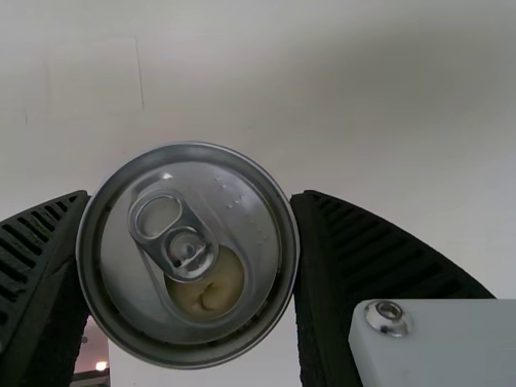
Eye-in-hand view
Planning a pinch grasp on the can: how wide is it in m? Number only.

0.057

